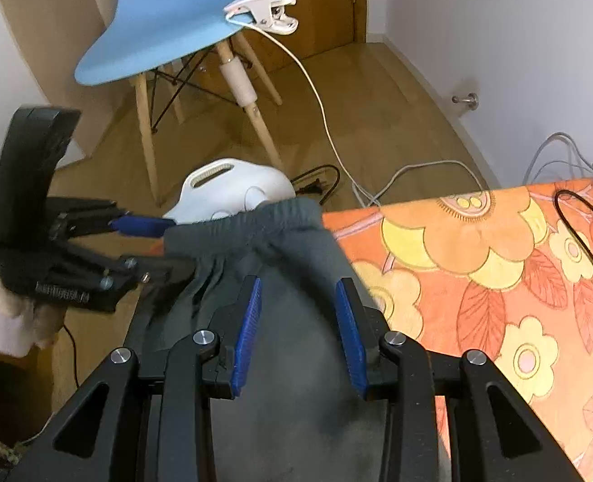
Work out how far the tablecloth at (497,268) is from the camera's viewpoint.
17 cm
Need the closer of the blue chair at (176,6) and point (165,92) to the camera.
the blue chair at (176,6)
Of point (428,108) and the clip lamp at (262,12), which lies nearer to the camera?
the clip lamp at (262,12)
is the pants at (294,241) further away than 40 cm from cam
no
Estimate depth: point (250,398).
14 cm
How far apart are point (415,25) and the pants at (294,241) in real space, point to point?
103 cm
closer one? point (173,18) / point (415,25)
point (173,18)
